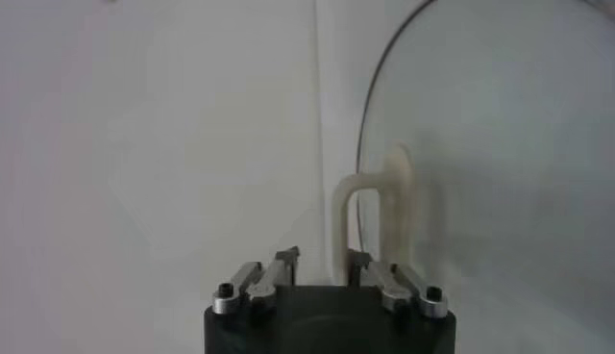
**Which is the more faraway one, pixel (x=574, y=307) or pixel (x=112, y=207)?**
pixel (x=112, y=207)

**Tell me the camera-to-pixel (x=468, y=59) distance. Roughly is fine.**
160 millimetres

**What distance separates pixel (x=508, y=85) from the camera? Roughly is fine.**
138 millimetres

